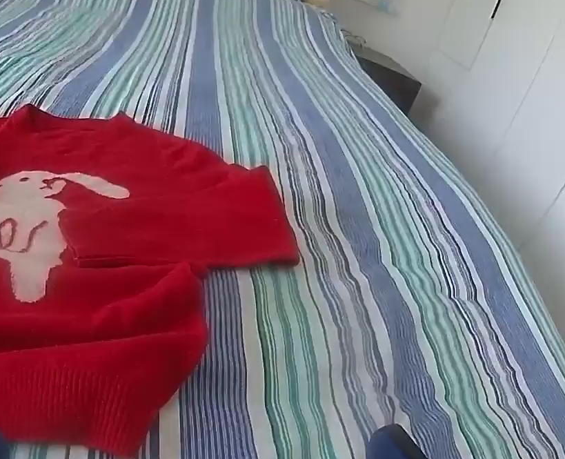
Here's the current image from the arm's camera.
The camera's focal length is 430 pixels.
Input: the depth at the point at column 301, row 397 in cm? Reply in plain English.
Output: Somewhere near 31.7 cm.
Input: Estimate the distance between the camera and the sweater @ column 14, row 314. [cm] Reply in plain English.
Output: The camera is 26.1 cm from the sweater @ column 14, row 314.
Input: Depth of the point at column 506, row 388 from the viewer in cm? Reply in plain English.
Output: That's 41.5 cm.
